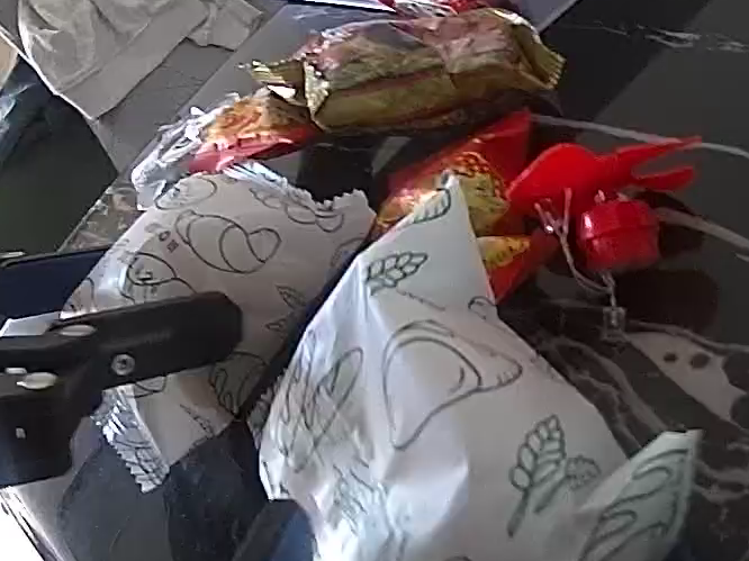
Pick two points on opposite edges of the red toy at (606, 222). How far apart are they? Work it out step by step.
Physical size ≈ 2.8 cm
Endpoints: (603, 155), (609, 273)
Size in pixels = √((609 - 603)² + (273 - 155)²) = 118 px
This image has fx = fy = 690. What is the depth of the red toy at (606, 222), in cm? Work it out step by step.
Distance from the camera = focal length × physical size / size in pixels = 690 × 2.8 / 118 = 16.4 cm
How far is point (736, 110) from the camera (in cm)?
19.8
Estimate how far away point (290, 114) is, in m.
0.223
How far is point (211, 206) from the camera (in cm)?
18.1
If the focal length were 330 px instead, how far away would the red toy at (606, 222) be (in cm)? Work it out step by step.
Distance from the camera = focal length × physical size / size in pixels = 330 × 2.8 / 118 = 7.8 cm
